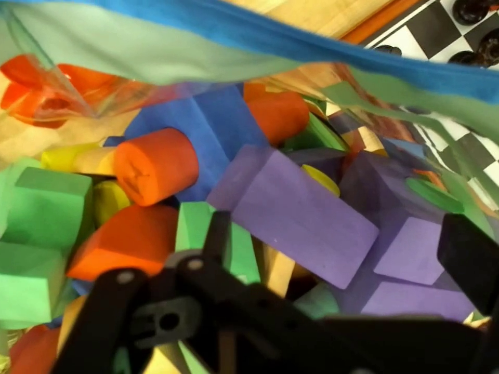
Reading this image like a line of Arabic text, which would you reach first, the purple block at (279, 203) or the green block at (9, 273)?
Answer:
the purple block
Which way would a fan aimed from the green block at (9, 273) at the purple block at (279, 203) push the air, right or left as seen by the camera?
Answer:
right
